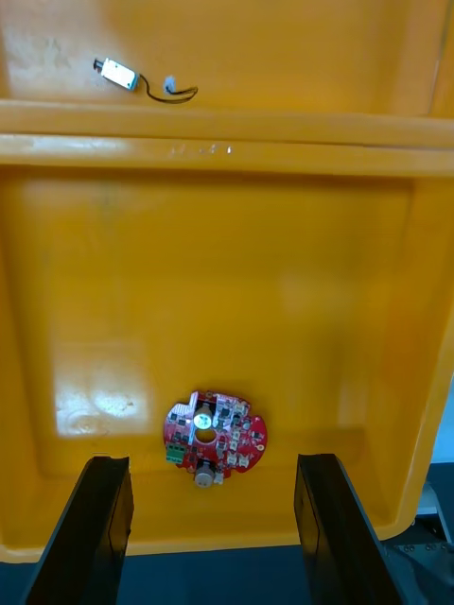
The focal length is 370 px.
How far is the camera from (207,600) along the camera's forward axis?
0.433m

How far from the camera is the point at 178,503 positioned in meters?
0.319

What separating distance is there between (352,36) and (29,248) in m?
0.261

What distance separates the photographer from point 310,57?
0.787ft

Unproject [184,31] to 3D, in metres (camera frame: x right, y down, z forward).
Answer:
(-0.021, -0.163, 0.229)

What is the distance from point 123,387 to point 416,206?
27.0 centimetres

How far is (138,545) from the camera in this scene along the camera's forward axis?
0.287m

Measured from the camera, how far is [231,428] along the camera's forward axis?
0.321 m

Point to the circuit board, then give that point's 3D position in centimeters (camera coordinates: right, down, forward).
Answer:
[214,442], at (-0.3, 13.2, 32.7)

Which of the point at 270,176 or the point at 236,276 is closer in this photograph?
the point at 270,176

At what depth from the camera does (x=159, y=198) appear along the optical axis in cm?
26.2

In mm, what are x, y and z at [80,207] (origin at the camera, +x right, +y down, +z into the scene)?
(-96, -60, 259)

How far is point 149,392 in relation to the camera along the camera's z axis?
315 millimetres

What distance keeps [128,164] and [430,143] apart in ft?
0.541

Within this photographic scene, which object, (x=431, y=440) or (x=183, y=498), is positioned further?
(x=183, y=498)

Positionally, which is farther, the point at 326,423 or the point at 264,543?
the point at 326,423

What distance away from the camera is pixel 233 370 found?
1.033ft

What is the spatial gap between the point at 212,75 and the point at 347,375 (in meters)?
0.260
